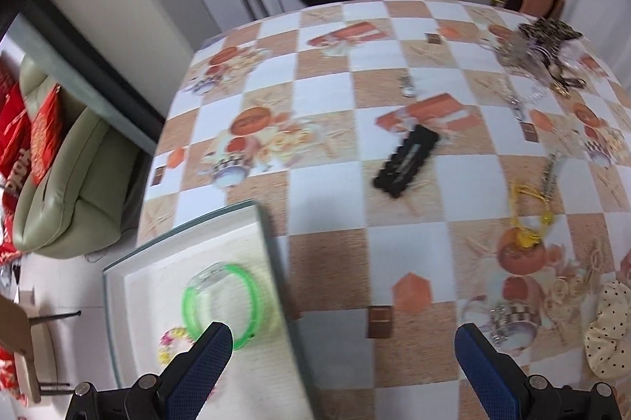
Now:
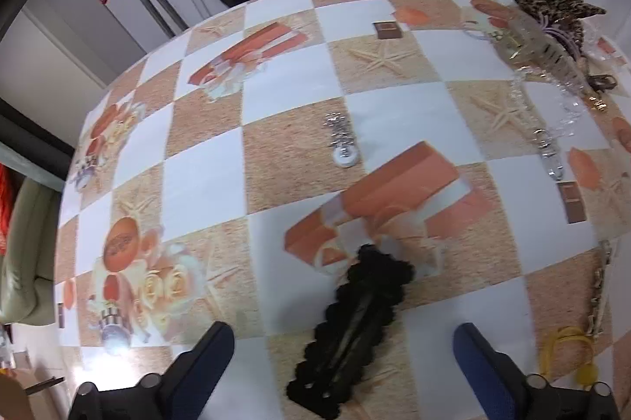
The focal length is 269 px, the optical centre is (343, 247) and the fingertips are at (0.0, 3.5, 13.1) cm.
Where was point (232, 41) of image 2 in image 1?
[337, 27]
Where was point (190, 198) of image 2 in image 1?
[316, 99]
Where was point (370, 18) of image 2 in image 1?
[424, 29]
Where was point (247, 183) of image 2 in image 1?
[355, 96]
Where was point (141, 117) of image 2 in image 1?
[268, 56]
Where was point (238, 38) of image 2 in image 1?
[341, 25]
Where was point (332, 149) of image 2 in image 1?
[401, 89]
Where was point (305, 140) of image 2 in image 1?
[387, 83]
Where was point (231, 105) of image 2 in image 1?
[342, 61]
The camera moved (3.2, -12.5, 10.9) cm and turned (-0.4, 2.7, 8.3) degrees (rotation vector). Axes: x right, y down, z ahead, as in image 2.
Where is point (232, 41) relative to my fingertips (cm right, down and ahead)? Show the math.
Same point in image 1: (337, 27)
Lens distortion: too large to triangulate
Depth by eye ≈ 17.3 cm
Right of the camera ≈ -9.9 cm
Down from the camera ≈ -18.4 cm
Offset = (right, down, depth) − fingertips = (-9.9, -18.4, 17.3) − (0.0, 3.5, 13.1) = (-9.9, -21.9, 4.2) cm
Is that point where the fingertips would close? no
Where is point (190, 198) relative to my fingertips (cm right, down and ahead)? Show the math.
Same point in image 1: (316, 99)
Lens distortion: too large to triangulate
Depth by eye ≈ 14.6 cm
Right of the camera ≈ -9.5 cm
Down from the camera ≈ -3.1 cm
Offset = (right, down, depth) − fingertips = (-9.5, -3.1, 14.6) − (0.0, 3.5, 13.1) = (-9.5, -6.6, 1.5) cm
Is that point where the fingertips would close? no
